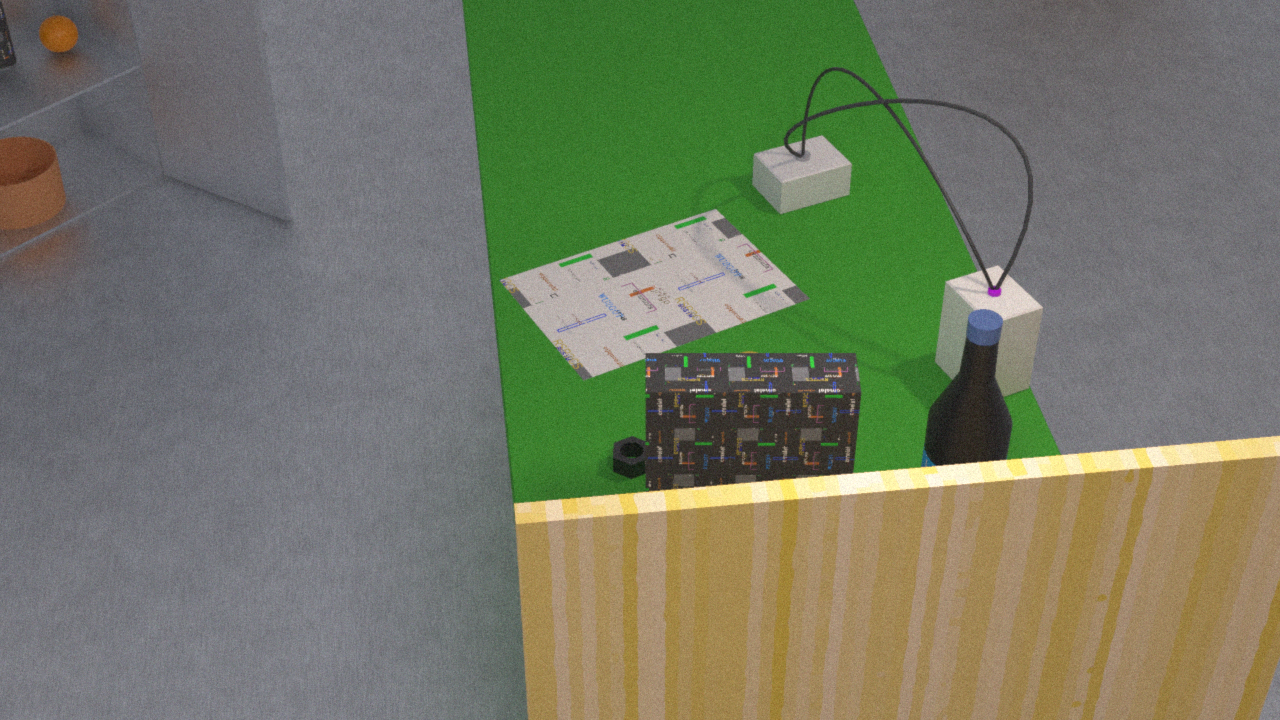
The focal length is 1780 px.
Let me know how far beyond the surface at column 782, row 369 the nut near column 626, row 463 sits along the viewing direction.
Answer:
0.29 m
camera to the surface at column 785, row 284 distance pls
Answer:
2.08 m
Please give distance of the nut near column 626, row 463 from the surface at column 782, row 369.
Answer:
0.34 m
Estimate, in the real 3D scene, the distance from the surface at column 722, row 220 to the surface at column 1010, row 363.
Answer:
0.45 m
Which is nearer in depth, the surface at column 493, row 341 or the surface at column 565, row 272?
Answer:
the surface at column 565, row 272
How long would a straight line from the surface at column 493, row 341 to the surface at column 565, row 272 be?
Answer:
0.94 m
